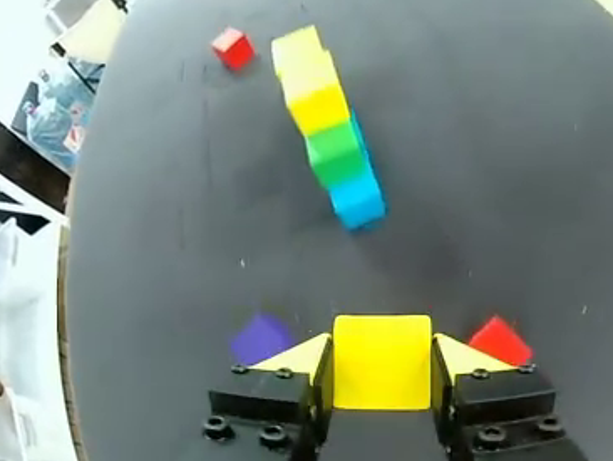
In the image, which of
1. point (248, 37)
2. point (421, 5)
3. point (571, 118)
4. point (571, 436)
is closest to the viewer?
point (571, 436)

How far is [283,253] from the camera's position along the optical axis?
254mm

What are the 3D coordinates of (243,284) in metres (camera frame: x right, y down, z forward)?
(-0.047, 0.039, 0.257)

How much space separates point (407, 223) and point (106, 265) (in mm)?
288

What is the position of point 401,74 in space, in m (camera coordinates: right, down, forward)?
(0.079, -0.136, 0.278)

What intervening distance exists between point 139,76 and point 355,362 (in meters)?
0.48

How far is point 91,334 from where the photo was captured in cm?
29.5

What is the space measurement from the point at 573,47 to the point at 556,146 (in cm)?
13.2

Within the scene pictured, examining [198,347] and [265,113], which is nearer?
[198,347]

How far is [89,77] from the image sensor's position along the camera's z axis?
1.44 metres

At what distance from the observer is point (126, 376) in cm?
26.6

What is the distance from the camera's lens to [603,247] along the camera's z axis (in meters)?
0.17

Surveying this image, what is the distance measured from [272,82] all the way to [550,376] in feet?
1.11

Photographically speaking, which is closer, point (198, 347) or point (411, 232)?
point (411, 232)

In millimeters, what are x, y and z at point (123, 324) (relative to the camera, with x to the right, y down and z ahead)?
(-171, 86, 284)

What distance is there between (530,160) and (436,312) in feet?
0.43

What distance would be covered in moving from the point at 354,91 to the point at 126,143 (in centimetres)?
27.3

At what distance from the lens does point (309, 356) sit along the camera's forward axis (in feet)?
0.33

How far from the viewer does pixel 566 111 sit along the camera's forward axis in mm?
215

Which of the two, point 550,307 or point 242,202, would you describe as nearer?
point 550,307

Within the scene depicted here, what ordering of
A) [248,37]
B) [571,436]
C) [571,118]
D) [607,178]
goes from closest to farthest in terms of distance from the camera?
1. [571,436]
2. [607,178]
3. [571,118]
4. [248,37]

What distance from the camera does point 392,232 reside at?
0.763ft

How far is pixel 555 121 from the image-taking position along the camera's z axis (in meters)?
0.22
